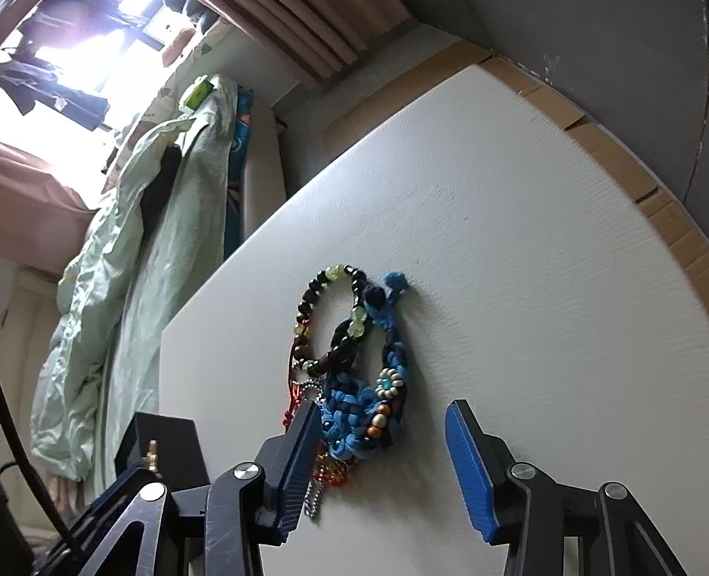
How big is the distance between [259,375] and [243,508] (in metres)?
0.157

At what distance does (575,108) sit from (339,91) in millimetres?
1009

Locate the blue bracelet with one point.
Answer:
[359, 412]

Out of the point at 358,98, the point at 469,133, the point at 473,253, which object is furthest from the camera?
the point at 358,98

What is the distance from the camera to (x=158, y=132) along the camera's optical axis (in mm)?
624

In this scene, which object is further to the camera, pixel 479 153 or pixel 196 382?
pixel 196 382

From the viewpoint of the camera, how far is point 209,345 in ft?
0.889

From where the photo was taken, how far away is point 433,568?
0.099 metres

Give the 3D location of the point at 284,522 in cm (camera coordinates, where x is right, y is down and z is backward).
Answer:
(-1.9, 5.6, -6.4)

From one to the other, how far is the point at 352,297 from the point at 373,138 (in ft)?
0.396

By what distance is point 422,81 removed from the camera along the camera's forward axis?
94.9 cm

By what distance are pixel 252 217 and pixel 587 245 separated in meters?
0.727

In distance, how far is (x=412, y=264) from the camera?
163 millimetres

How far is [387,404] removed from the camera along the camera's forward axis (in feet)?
0.426

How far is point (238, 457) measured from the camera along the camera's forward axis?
0.200m

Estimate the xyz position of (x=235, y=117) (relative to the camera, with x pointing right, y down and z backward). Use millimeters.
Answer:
(-414, -593, -967)

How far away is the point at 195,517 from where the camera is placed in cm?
5.9

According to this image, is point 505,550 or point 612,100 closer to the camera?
point 505,550

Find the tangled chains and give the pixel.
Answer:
[317,492]
